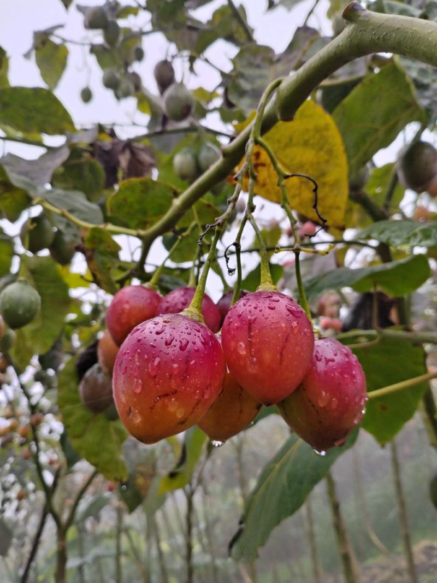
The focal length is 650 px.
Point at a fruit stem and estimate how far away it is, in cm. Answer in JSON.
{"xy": [202, 281], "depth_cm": 35.5}
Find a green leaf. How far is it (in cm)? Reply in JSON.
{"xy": [281, 492], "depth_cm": 50.6}
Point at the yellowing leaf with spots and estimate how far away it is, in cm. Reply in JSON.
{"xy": [310, 159], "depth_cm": 52.0}
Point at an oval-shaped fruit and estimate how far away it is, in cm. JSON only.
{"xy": [167, 376], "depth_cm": 32.5}
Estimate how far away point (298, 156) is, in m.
0.522
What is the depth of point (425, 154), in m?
0.577
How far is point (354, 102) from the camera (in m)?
0.562
